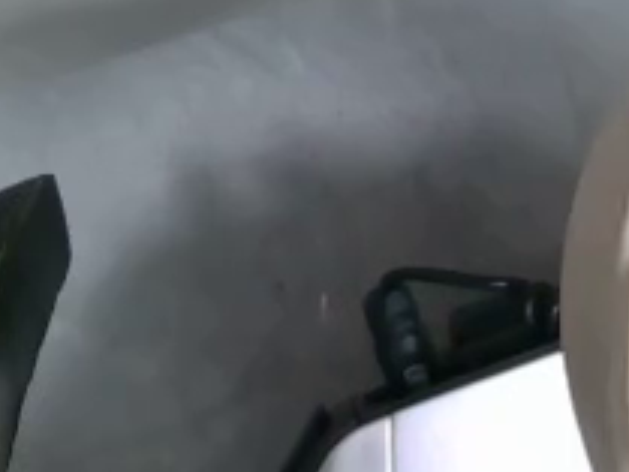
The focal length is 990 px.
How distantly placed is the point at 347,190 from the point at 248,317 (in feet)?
0.350

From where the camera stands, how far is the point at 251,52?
65.3cm

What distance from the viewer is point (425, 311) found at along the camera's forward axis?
18.74 inches

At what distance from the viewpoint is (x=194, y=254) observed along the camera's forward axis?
0.652 metres

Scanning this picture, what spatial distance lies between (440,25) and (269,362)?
253 millimetres

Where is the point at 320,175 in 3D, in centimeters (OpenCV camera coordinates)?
(0.4, -4.0, 65.5)

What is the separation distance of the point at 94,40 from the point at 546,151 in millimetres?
322

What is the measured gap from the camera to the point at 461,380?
0.428 meters

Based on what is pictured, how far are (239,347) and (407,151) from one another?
0.172m

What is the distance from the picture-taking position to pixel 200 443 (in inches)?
25.73

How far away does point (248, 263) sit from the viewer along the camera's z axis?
0.654m

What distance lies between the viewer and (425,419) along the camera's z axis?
0.420m

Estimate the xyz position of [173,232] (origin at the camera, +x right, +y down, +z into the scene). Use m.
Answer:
(-0.093, -0.002, 0.652)

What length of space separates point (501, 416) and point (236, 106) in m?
0.312

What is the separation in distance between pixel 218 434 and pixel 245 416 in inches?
0.85

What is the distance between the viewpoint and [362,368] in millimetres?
659

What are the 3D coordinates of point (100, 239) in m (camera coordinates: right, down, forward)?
(-0.140, 0.002, 0.650)

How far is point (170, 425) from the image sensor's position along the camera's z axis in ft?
2.142
